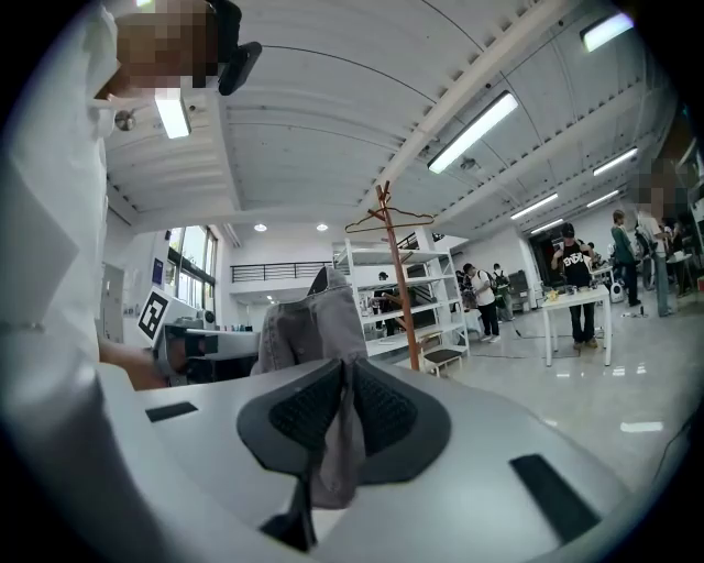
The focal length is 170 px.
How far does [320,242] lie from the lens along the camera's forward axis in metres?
8.47

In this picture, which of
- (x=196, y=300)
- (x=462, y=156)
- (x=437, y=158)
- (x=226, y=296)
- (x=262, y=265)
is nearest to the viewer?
(x=437, y=158)

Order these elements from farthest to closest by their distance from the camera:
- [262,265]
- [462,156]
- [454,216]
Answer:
[262,265]
[454,216]
[462,156]

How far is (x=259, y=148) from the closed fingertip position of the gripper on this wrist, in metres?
2.20

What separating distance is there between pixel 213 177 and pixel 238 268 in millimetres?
6840

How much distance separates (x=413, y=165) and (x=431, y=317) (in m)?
2.88

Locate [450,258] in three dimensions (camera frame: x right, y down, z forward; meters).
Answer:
(1.771, -0.363, 2.717)

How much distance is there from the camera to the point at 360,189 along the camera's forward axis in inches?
96.15

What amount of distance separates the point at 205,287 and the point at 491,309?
8435 millimetres

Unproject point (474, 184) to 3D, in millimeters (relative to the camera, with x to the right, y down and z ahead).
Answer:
(2244, -1735, 2383)

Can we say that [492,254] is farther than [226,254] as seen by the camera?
No

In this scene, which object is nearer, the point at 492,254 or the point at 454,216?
the point at 454,216

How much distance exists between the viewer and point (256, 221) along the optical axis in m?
2.36

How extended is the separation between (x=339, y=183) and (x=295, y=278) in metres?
6.43

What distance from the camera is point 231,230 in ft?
20.16

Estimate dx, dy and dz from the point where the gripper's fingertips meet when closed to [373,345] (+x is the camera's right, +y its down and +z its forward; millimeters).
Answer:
(285, 793, 1909)

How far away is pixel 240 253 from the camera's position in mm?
7289

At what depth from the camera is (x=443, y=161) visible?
58.70 inches

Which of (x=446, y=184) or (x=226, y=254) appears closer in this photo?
(x=446, y=184)

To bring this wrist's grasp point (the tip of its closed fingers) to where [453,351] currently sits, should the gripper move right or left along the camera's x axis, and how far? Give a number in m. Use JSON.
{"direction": "right", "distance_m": 1.318}

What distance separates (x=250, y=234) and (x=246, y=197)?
6.27 meters

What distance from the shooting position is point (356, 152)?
172.3cm

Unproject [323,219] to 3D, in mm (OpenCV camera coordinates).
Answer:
(-471, -1024, 2732)

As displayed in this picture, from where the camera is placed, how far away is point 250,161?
1.51 m

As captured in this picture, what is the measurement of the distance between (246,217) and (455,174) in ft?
10.97

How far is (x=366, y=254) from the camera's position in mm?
2180

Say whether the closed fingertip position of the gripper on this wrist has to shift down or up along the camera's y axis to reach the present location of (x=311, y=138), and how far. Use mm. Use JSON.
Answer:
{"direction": "up", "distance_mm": 1557}
